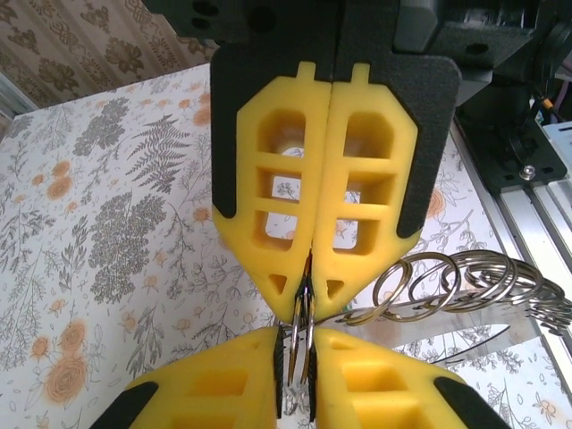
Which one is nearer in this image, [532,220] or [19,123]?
[532,220]

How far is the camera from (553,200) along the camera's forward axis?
323mm

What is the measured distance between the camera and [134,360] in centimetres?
33.7

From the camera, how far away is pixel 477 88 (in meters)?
0.11

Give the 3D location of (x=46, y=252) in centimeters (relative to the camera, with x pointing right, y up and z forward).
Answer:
(-31.2, -4.8, 44.3)

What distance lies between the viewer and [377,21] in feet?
0.22

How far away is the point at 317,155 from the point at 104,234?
0.43 m

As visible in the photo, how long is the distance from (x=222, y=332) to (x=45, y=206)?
348 mm

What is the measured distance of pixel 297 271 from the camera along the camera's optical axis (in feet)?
0.29

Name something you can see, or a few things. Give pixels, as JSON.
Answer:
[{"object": "keyring", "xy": [294, 333]}]

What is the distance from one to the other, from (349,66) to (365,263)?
0.148 feet

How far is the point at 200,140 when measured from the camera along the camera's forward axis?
48.5 cm

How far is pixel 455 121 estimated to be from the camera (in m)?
0.40

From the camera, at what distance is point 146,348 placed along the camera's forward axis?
1.120 ft

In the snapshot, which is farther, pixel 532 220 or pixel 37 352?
pixel 37 352

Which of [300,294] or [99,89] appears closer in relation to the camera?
[300,294]

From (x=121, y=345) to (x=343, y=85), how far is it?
1.200ft

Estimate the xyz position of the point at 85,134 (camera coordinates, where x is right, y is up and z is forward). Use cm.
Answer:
(-33.1, 13.1, 56.2)
